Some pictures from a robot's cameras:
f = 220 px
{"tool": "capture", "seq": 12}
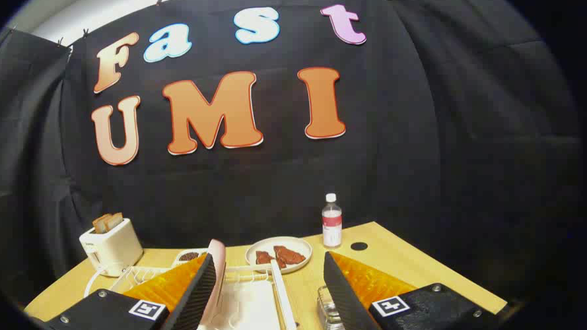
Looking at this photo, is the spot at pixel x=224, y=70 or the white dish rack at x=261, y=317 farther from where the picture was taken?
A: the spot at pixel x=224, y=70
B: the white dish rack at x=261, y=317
A
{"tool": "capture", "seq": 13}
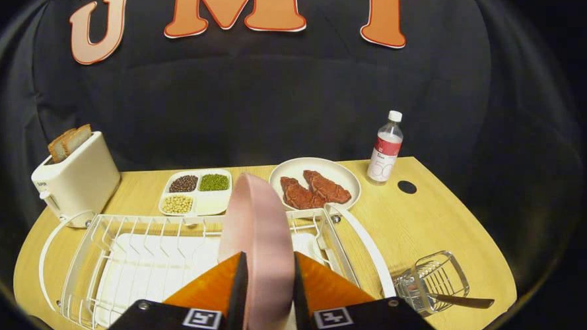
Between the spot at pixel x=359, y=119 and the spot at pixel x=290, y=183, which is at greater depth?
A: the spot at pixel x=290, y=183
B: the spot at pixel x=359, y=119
B
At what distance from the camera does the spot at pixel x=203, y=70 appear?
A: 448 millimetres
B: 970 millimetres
A
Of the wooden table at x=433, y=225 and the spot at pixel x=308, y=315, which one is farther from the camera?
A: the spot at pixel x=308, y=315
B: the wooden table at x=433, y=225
B
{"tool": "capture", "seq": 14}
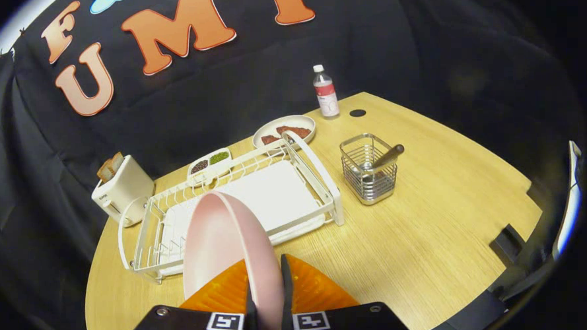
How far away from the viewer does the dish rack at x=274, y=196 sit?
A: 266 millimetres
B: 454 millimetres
B
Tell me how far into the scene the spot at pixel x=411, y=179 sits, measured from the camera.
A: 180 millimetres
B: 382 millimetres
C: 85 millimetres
B
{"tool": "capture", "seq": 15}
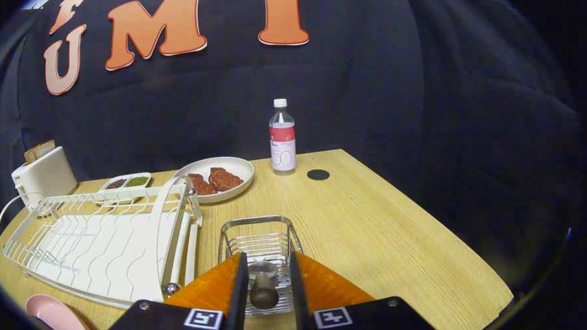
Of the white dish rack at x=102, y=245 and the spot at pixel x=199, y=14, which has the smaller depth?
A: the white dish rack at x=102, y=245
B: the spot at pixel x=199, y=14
A
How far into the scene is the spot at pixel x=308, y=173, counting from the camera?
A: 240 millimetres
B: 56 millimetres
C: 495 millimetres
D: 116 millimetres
C
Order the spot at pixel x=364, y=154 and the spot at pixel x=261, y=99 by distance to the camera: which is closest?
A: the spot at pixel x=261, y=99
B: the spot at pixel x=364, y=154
A
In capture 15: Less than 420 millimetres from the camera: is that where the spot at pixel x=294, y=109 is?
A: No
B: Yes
A
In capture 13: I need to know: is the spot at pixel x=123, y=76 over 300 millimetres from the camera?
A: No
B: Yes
B
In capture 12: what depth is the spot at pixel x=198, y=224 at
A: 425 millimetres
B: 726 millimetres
B
